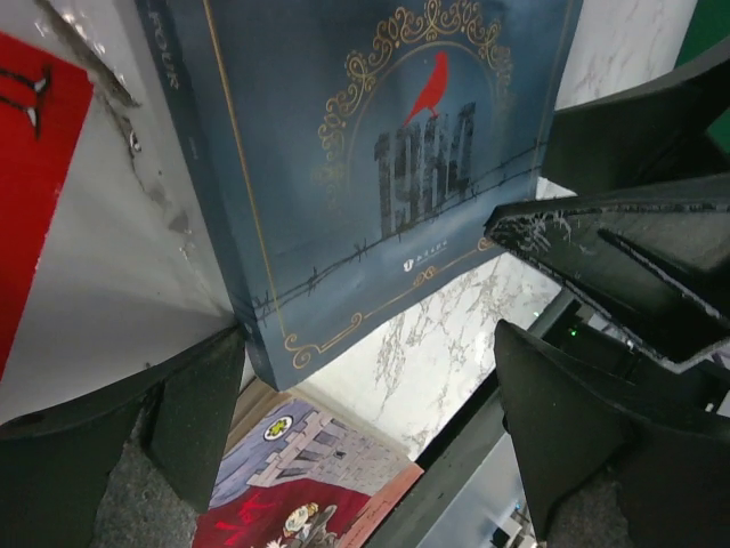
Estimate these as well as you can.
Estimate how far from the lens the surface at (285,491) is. 7.8 in, roughly.
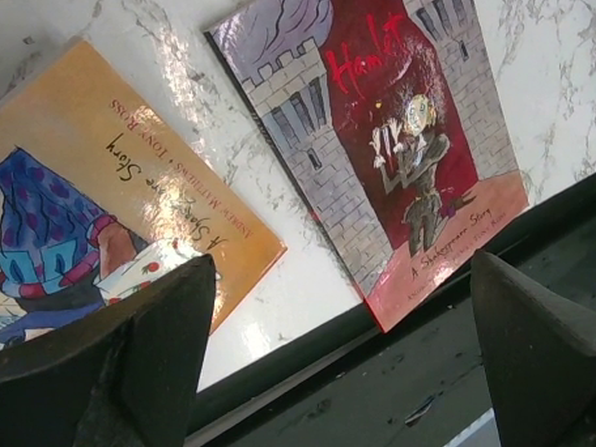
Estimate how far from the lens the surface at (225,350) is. 10.1 in, roughly.
